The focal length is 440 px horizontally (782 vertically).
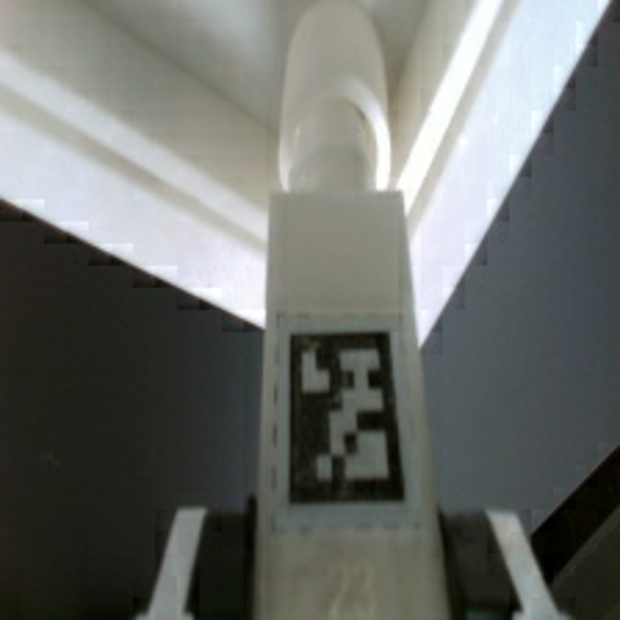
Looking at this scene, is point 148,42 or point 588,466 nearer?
point 148,42

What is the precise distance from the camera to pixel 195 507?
0.894 feet

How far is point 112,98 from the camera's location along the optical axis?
4.99 inches

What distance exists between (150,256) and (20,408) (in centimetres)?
14.0

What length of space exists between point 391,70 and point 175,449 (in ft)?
0.560

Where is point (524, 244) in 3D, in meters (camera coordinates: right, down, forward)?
(0.084, -0.014, 0.175)

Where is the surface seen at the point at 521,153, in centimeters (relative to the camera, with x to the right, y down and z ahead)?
(5.8, -2.4, 12.3)

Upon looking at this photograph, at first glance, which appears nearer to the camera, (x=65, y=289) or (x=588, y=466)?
(x=65, y=289)

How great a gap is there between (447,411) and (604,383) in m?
0.074

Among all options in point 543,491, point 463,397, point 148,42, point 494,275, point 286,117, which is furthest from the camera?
point 543,491

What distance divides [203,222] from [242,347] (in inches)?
2.89

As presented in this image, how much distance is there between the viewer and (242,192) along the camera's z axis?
0.134 metres

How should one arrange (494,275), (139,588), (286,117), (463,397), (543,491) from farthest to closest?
(139,588) → (543,491) → (463,397) → (494,275) → (286,117)

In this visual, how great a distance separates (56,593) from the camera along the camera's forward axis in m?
0.334

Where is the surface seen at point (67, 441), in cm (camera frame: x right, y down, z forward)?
(-13.7, 4.3, 24.4)

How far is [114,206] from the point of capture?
0.444ft

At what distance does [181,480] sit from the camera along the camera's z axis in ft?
0.851

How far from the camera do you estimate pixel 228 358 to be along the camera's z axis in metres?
0.210

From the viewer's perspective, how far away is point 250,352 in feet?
0.682

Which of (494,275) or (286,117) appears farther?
(494,275)

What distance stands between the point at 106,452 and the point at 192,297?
3.82 inches

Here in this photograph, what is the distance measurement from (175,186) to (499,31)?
93 millimetres

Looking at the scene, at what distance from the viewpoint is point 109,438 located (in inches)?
9.55
